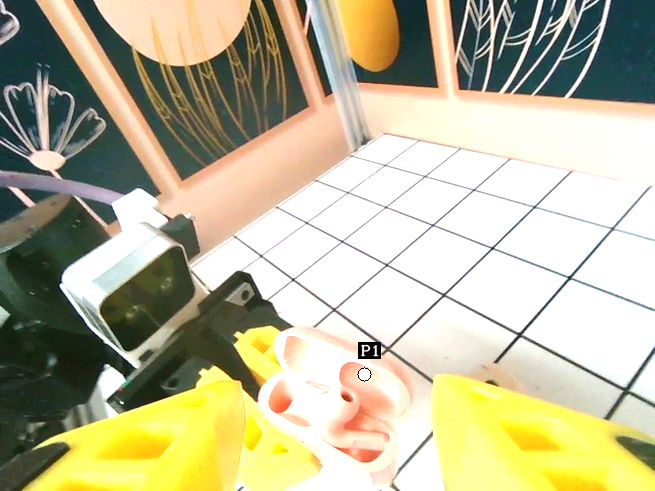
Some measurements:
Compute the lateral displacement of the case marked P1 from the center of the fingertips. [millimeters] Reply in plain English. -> Lining my fingers up with the case marked P1 takes a sideways move of 12 mm right.
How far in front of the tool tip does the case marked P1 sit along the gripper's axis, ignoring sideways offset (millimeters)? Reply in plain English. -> The remaining forward travel before the fingers are even with the case marked P1 is 47 mm.
